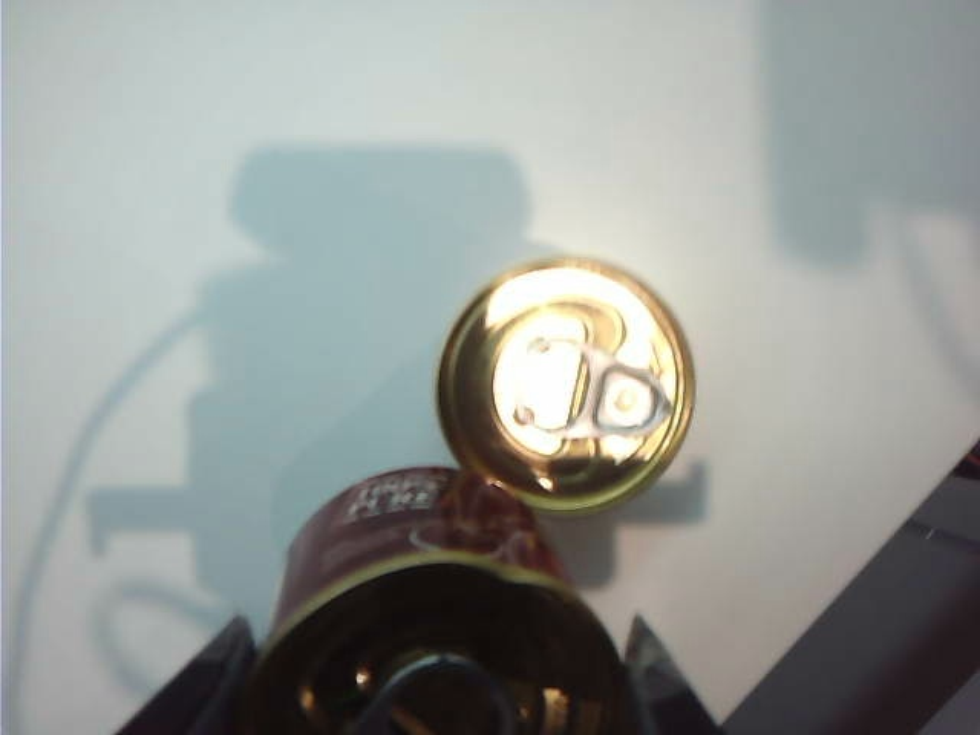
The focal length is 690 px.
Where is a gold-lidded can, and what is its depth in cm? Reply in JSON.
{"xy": [567, 371], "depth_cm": 14.6}
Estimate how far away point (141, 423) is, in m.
0.214
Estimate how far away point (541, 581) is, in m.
0.097
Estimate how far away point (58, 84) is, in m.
0.204
